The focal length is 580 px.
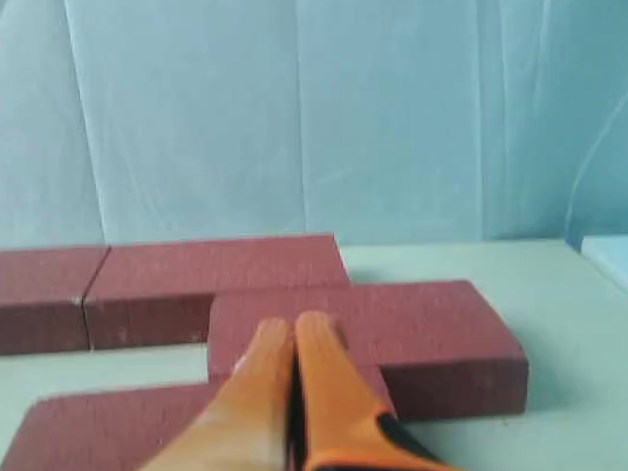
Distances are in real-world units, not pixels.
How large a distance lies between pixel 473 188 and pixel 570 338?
25.0 centimetres

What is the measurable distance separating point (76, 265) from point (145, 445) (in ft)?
0.915

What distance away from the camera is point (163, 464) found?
0.223ft

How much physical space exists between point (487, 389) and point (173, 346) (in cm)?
27.3

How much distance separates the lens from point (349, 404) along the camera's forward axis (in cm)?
8.4

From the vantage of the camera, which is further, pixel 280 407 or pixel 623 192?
pixel 623 192

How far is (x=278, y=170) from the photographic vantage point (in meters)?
0.713

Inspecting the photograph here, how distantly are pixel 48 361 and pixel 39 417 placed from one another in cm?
14.6

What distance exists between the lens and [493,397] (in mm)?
443

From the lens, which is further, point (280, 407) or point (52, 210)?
point (52, 210)

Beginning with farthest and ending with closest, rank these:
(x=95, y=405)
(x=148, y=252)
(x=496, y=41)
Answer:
(x=496, y=41), (x=148, y=252), (x=95, y=405)

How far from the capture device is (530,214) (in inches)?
29.86

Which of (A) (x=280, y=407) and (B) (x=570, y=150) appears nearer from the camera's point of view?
(A) (x=280, y=407)

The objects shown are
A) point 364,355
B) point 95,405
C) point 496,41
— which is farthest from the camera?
point 496,41

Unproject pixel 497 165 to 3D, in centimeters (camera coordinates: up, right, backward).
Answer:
(8.8, 23.0, -73.0)

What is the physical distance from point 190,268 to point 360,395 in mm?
498

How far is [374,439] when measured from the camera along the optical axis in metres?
0.076

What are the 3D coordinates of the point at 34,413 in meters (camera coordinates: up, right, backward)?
(-0.115, -0.182, -0.382)

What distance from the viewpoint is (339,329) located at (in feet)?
1.531

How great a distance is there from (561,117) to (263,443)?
728 mm

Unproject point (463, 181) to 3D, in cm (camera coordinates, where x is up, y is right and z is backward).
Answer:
(6.9, 18.9, -73.5)

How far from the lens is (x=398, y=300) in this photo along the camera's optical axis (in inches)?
19.99

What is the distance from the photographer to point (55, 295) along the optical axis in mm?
520
